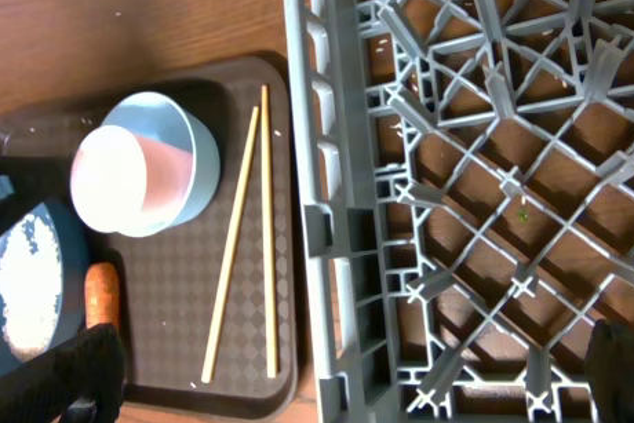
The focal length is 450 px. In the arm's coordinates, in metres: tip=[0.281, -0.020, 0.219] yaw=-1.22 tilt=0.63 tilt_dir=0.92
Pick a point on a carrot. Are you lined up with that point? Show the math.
Carrot: at (102, 279)
Spot straight below the gripper: (485, 275)
Gap right in the picture ≈ -0.340 m
Gap up in the picture ≈ -0.013 m
Picture right, in the arm's axes = (cos(yaw), sin(yaw)) = (cos(-1.22), sin(-1.22)) = (0.344, -0.939)
Picture up, in the arm's axes = (-sin(yaw), cos(yaw)) = (0.939, 0.344)
Move = gap right × picture right + gap up × picture up = -0.340 × (0.344, -0.939) + (-0.013) × (0.939, 0.344) = (-0.129, 0.315) m
New position = tip + move = (0.281, -0.020) + (-0.129, 0.315) = (0.152, 0.295) m
Length of the move = √((-0.129)² + 0.315²) = 0.340 m
Lined up (within 0.02 m)? 0.340 ≥ 0.02, so no
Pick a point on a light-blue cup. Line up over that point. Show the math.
Light-blue cup: at (148, 113)
Spot straight below the gripper: (485, 275)
Gap right in the picture ≈ -0.270 m
Gap up in the picture ≈ 0.131 m
Picture right, in the arm's axes = (cos(yaw), sin(yaw)) = (cos(-1.22), sin(-1.22)) = (0.344, -0.939)
Picture up, in the arm's axes = (-sin(yaw), cos(yaw)) = (0.939, 0.344)
Move = gap right × picture right + gap up × picture up = -0.270 × (0.344, -0.939) + 0.131 × (0.939, 0.344) = (0.030, 0.299) m
New position = tip + move = (0.281, -0.020) + (0.030, 0.299) = (0.311, 0.279) m
Length of the move = √(0.030² + 0.299²) = 0.301 m
Already lined up (within 0.02 m)? 0.301 ≥ 0.02, so no
